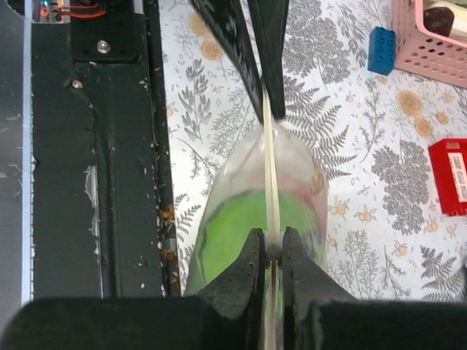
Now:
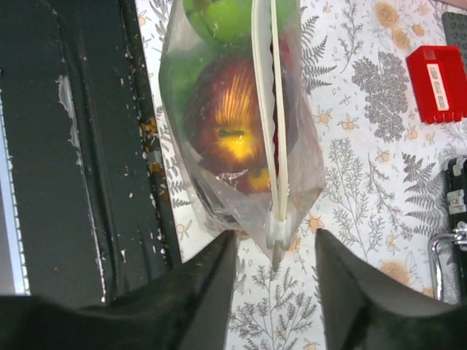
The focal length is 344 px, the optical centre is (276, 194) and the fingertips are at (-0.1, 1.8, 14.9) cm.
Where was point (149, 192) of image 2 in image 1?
[160, 283]
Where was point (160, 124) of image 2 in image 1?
[178, 213]
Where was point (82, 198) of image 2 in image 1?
[96, 288]
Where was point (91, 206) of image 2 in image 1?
[103, 296]
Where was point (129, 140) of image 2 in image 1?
[146, 229]
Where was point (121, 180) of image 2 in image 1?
[135, 270]
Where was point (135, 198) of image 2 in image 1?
[146, 289]
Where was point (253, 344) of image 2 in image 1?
out of view
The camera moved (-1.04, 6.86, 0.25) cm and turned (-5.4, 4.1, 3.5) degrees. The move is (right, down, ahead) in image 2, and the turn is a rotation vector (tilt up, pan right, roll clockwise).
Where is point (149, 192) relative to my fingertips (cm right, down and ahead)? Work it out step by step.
In image 1: (160, 283)
Lens distortion: small
With the camera's turn undone = (160, 283) rotated by (5.4, -4.1, -3.5) degrees = (139, 259)
Shift in y = 259 − 192 = 67 px
Pixels from centre = 259 − 194 = 65 px
Depth = (focal length × move down − pixels from centre × move ahead) ÷ shift = (344 × 6.86 − 65 × 0.25) ÷ 67 = (2359.84 − 16.25) ÷ 67 = 2343.59 ÷ 67 = 35.0 cm
Right of the camera = (x − centre x) × depth ÷ focal length = (149 − 276) × 35.0 ÷ 344 = -12.9 cm
Down from the camera = (y − centre y) × depth ÷ focal length = (192 − 194) × 35.0 ÷ 344 = -0.2 cm
Offset = (right, down, depth) − fingertips = (-12.9, -0.2, 35.0) − (-0.1, 1.8, 14.9) = (-12.8, -2.0, 20.1) cm
Would the fingertips close on that exact spot? no
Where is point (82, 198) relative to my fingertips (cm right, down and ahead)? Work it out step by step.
In image 1: (96, 288)
Lens distortion: small
With the camera's turn undone = (96, 288) rotated by (5.4, -4.1, -3.5) degrees = (73, 269)
Shift in y = 269 − 198 = 71 px
Pixels from centre = 269 − 194 = 75 px
Depth = (focal length × move down − pixels from centre × move ahead) ÷ shift = (344 × 6.86 − 75 × 0.25) ÷ 71 = (2359.84 − 18.75) ÷ 71 = 2341.09 ÷ 71 = 33.0 cm
Right of the camera ≈ -18.8 cm
Down from the camera ≈ 0.3 cm
Offset = (right, down, depth) − fingertips = (-18.8, 0.3, 33.0) − (-0.1, 1.8, 14.9) = (-18.7, -1.5, 18.1) cm
Would the fingertips close on that exact spot? no
